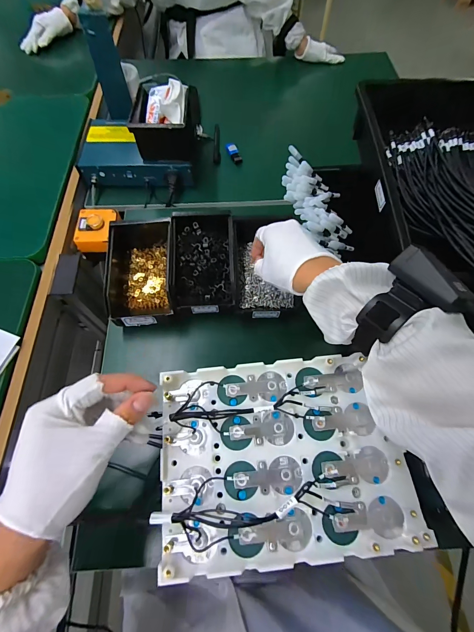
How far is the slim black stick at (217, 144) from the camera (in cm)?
70.5
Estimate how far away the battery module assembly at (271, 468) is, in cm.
28.7
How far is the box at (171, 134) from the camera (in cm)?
60.3
